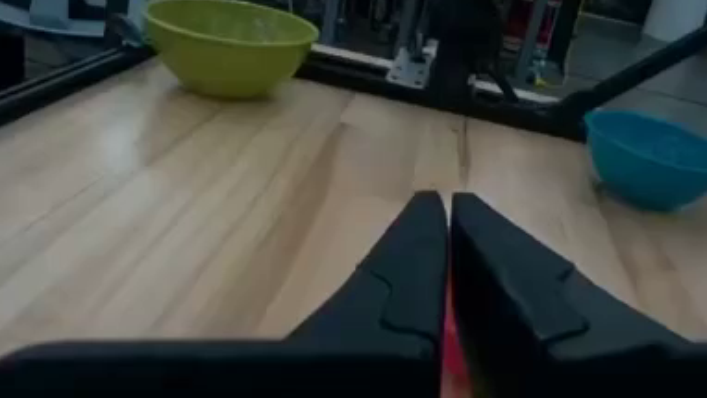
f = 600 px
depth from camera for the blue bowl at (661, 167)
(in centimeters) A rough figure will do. 57
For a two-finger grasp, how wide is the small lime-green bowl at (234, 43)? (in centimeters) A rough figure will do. 16
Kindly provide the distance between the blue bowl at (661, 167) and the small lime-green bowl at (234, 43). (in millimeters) 437
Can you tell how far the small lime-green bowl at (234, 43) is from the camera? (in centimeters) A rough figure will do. 60
